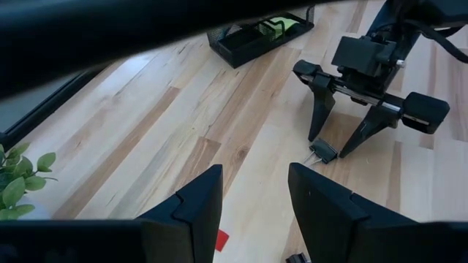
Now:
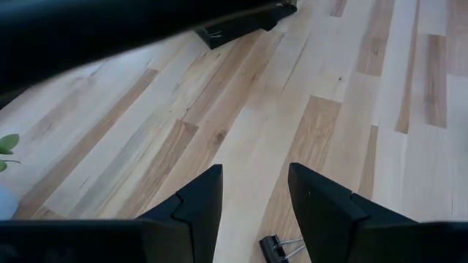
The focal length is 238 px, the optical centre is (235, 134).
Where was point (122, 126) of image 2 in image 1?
[147, 143]
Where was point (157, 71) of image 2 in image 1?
[179, 89]
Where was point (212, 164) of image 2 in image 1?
[235, 180]
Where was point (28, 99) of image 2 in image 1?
[59, 118]
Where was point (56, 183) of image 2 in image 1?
[86, 198]
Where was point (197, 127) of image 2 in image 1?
[219, 144]
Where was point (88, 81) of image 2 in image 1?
[114, 100]
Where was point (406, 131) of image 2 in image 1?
[431, 147]
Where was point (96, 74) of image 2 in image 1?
[121, 94]
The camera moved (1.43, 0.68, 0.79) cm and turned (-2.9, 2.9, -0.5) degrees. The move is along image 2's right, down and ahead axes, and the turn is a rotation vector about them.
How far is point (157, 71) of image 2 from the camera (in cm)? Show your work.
Match in image 1: (179, 89)
Lens distortion: small
With the camera's turn undone = (179, 89) rotated by (2.9, -2.9, 0.5) degrees = (166, 75)
Parallax in x = 166 - 157 = 9 px, too small to triangulate
Depth ≈ 43.4 cm
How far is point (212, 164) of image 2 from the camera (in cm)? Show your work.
Match in image 1: (235, 180)
Lens distortion: small
With the camera's turn undone = (235, 180) rotated by (2.9, -2.9, 0.5) degrees = (223, 168)
Parallax in x = 223 - 212 = 11 px
Pixels from centre = 223 - 235 = -12 px
Depth = (focal length * move right - pixels from centre * move ahead) / parallax = (238 * 1.43 - (-12) * 0.79) / 11 = (340.34 - (-9.48)) / 11 = 349.82 / 11 = 31.8 cm
